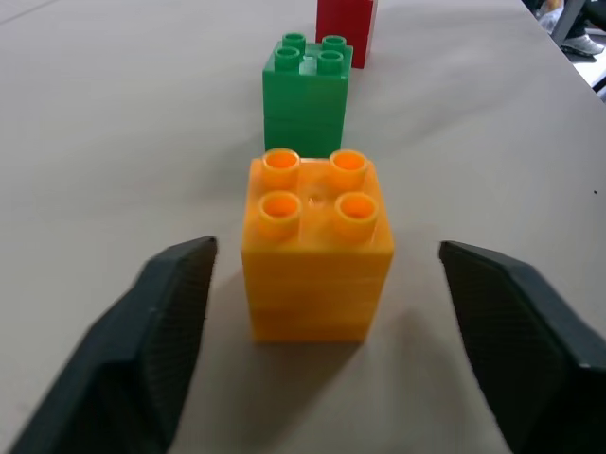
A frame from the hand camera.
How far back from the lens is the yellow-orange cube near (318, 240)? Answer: about 8 centimeters
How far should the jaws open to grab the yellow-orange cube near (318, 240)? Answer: about 3 centimeters
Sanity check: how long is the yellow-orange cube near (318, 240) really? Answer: about 5 centimeters
